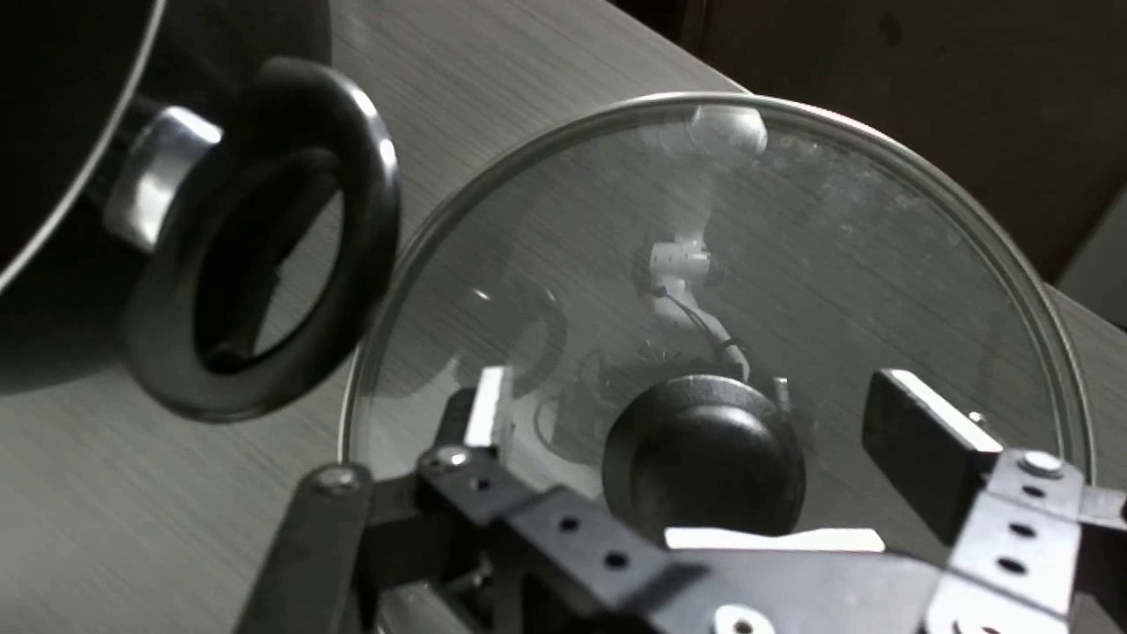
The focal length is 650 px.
Along its longest axis, how long is the pot handle at (303, 146) in mm?
I'd put the pot handle at (303, 146) at 78 mm.
